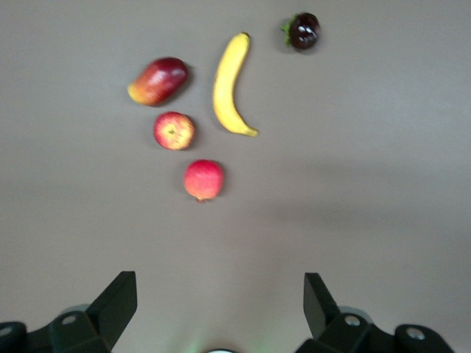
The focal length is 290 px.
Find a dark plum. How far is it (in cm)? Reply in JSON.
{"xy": [303, 31], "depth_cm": 49.6}
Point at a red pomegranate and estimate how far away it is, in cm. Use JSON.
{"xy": [204, 179], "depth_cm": 54.3}
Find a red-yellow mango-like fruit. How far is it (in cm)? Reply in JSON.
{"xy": [157, 80], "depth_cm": 51.9}
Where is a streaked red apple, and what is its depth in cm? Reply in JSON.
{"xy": [173, 130], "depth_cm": 52.8}
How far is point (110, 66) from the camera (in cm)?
57.1
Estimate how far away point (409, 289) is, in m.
0.638
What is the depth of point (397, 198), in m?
0.598
